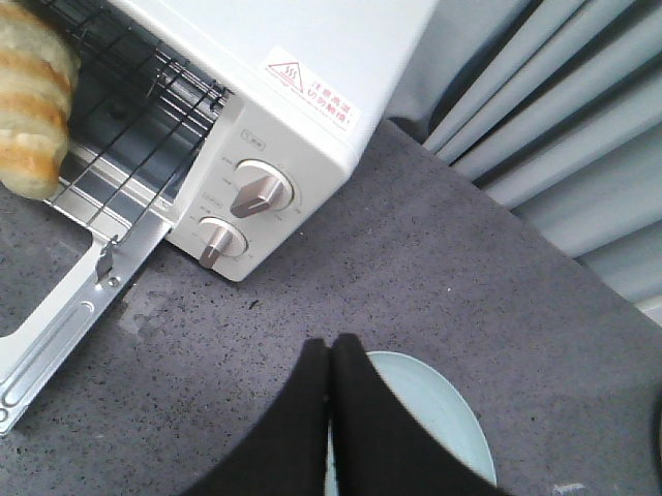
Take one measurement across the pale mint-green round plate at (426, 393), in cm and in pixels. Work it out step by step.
Physical size ≈ 13.4 cm
Edges: (382, 351), (491, 460)
Apparent size = √((491 - 382)² + (460 - 351)²) = 154 px
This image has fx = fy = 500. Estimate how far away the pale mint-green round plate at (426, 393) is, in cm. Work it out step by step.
Depth = focal length × physical size / apparent size = 500 × 13.4 / 154 = 43.5 cm
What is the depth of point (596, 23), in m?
0.480
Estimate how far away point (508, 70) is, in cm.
52.8
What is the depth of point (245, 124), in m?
0.259
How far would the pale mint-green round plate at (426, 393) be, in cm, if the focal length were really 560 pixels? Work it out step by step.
Depth = focal length × physical size / apparent size = 560 × 13.4 / 154 = 48.7 cm
